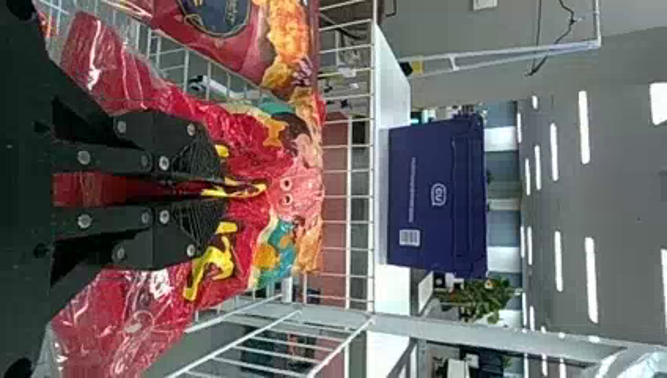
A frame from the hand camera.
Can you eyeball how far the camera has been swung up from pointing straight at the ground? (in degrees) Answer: 62 degrees
